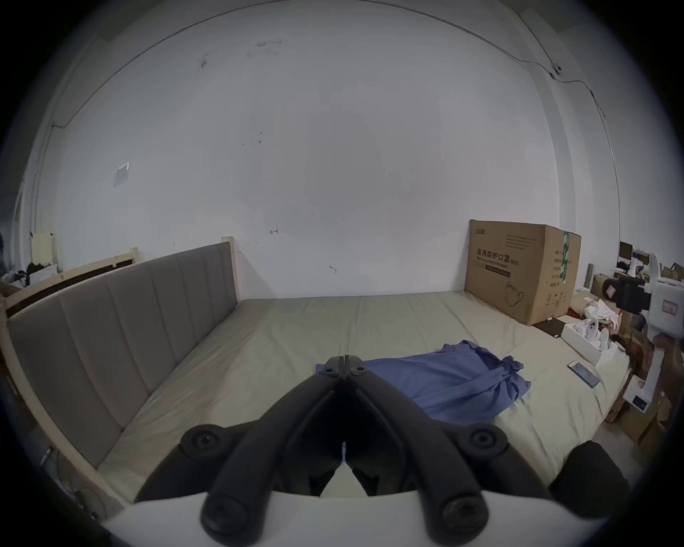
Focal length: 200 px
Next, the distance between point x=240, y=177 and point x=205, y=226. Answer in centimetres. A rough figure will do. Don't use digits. Thirty-seven centimetres
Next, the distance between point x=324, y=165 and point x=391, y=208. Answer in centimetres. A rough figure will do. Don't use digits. Forty-six centimetres
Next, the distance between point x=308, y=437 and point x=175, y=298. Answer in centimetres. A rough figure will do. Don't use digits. Seventy-three centimetres
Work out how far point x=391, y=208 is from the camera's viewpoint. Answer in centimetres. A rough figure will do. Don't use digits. One hundred eleven centimetres
